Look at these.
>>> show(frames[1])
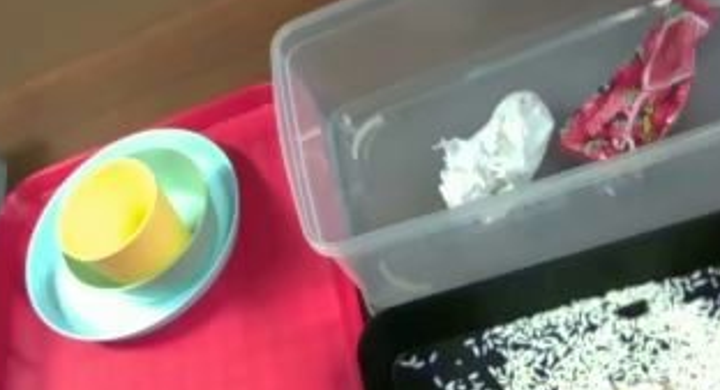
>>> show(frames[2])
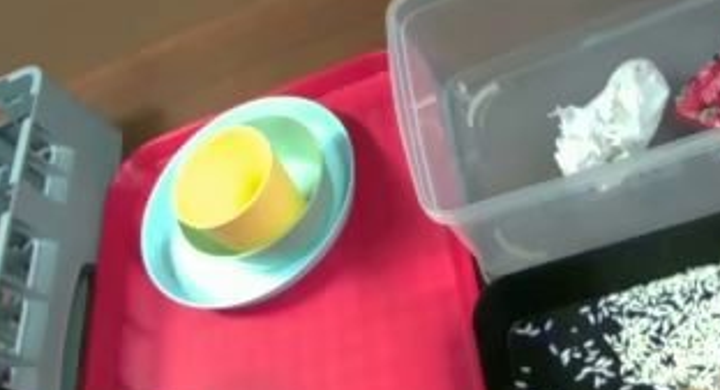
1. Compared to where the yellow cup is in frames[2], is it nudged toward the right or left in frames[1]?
left
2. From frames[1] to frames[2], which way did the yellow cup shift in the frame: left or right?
right
